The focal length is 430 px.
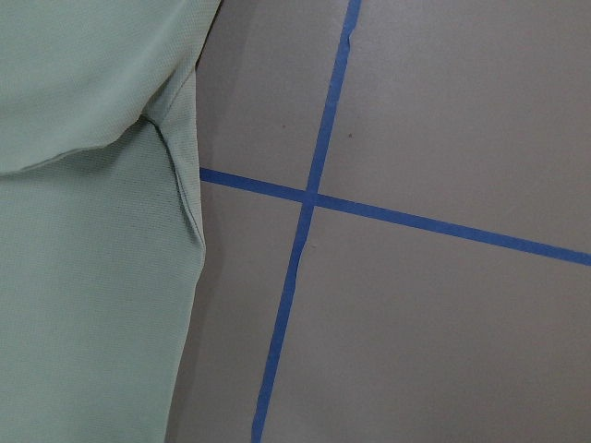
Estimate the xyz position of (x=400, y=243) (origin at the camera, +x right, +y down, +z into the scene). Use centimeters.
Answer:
(8.6, 1.9, 35.6)

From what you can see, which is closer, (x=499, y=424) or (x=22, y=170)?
(x=22, y=170)

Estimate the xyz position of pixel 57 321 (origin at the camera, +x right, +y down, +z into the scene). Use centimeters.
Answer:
(-18.8, 8.0, 33.5)

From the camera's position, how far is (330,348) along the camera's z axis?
1.163ft

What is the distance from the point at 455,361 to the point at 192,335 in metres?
0.221

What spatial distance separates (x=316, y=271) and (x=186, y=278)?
0.106m

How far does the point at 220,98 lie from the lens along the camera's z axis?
1.130 ft

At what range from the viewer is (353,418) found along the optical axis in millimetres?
357

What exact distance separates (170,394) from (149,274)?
99 mm

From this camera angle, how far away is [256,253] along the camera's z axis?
0.348 metres

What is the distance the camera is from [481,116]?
0.358m

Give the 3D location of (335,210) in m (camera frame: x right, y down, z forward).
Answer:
(0.032, -0.008, 0.352)

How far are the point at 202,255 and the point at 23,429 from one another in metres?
0.199

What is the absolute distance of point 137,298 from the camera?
342 mm

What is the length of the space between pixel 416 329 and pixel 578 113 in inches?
9.11

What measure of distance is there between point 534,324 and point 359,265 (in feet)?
0.527

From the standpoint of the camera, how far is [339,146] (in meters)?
0.351

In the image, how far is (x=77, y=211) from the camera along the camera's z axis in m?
0.335

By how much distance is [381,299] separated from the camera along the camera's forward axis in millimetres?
356

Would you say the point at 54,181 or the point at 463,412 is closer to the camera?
the point at 54,181

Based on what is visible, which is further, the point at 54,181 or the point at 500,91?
the point at 500,91
